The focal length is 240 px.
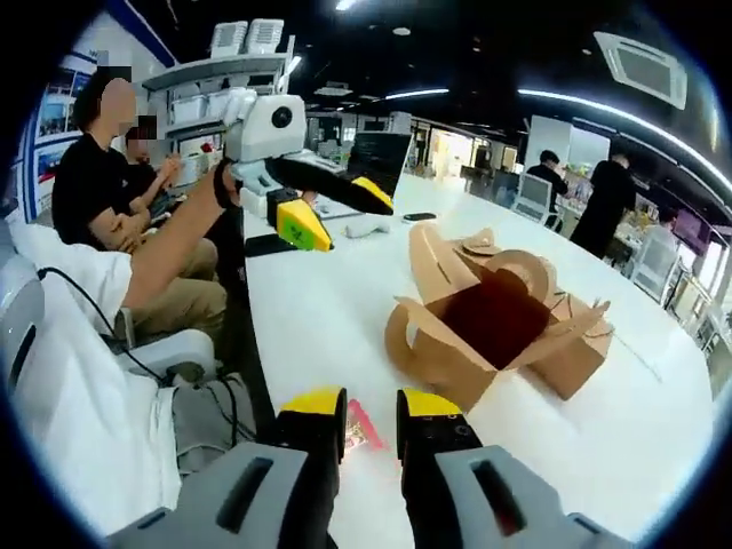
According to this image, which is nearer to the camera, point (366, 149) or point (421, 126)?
point (366, 149)

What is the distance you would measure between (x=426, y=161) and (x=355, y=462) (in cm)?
585.0

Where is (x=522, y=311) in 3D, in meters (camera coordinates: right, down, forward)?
(0.143, 0.034, 0.196)

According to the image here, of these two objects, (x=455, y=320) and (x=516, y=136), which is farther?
(x=516, y=136)

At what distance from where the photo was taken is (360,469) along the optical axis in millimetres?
153

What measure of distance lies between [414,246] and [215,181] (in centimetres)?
25.0

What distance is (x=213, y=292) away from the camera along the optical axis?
638 millimetres

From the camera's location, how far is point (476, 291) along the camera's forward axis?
0.826 feet

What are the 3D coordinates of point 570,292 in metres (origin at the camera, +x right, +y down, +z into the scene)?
(0.460, 0.037, 0.417)

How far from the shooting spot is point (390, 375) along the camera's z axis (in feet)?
0.797

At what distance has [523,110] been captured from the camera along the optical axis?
131.40 inches

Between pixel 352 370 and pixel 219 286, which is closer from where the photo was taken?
pixel 352 370

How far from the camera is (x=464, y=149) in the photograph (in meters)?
4.765

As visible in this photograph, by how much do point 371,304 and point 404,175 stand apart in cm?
139.0

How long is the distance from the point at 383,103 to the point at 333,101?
45.05 inches

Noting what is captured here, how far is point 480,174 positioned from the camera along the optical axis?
493.4cm

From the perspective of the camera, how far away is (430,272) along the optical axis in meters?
0.247

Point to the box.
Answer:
[486,331]
